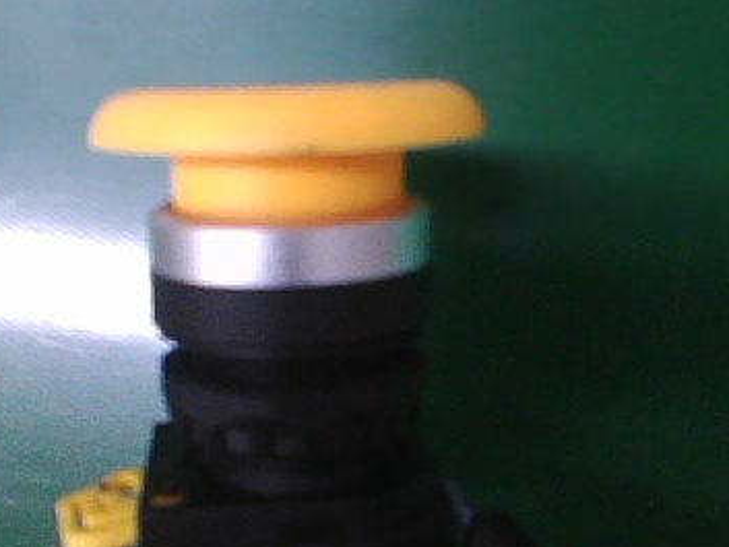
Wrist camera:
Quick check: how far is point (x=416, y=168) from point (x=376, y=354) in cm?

About 6.6 centimeters.

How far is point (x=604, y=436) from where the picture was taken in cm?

About 15.8 centimeters.

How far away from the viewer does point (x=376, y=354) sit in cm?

About 10.0 centimeters.

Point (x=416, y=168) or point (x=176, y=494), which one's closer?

Point (x=176, y=494).

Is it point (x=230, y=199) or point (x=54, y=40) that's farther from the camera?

Point (x=54, y=40).

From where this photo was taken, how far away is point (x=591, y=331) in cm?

About 15.9 centimeters.

